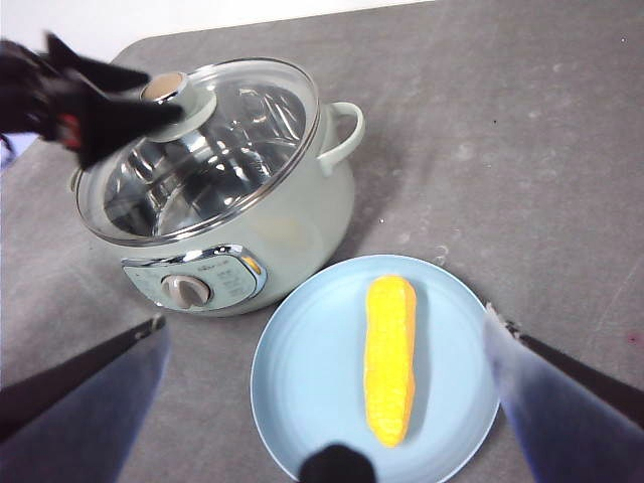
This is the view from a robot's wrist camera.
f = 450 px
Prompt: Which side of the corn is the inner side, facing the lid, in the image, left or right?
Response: left

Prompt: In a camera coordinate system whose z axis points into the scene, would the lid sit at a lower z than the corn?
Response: no

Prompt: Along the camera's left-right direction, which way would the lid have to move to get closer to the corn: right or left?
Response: right

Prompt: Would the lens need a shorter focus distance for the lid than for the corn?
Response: no

